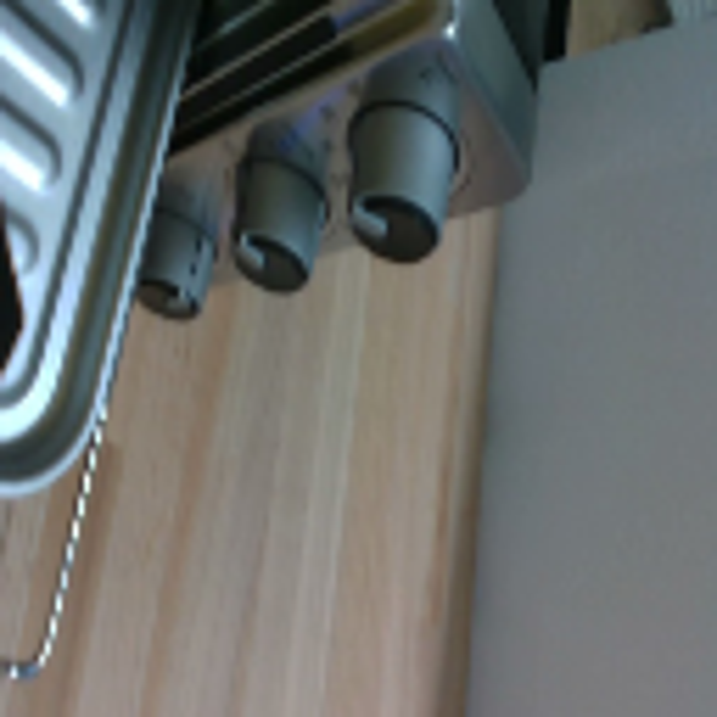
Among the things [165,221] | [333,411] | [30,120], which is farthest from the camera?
[333,411]

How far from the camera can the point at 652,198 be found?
57.1 centimetres

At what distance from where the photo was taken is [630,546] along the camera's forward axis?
0.507 metres

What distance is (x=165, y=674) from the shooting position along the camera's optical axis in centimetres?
34.4

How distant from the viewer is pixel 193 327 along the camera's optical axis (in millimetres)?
377

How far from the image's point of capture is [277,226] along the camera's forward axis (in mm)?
253

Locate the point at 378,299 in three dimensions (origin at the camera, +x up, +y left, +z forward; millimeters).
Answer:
(31, -13, 497)

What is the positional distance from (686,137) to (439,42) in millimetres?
443

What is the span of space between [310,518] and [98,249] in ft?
0.770

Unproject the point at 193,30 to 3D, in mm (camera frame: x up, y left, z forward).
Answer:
(86, 59, 246)

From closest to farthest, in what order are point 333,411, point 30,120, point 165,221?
1. point 30,120
2. point 165,221
3. point 333,411

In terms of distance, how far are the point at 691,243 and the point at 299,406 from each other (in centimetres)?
33.0

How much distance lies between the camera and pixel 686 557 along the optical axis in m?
0.486

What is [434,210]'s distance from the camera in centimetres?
22.3

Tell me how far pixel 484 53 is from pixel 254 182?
0.296ft

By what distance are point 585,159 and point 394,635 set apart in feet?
1.153

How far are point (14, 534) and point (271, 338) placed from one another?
0.554 feet

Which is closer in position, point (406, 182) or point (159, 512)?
point (406, 182)

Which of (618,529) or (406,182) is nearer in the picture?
(406,182)

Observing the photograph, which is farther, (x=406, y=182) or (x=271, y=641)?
(x=271, y=641)

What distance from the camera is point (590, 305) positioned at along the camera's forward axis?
57.3 centimetres

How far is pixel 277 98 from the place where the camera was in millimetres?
236

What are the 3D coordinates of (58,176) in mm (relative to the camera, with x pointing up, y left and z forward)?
(43, 95, 221)
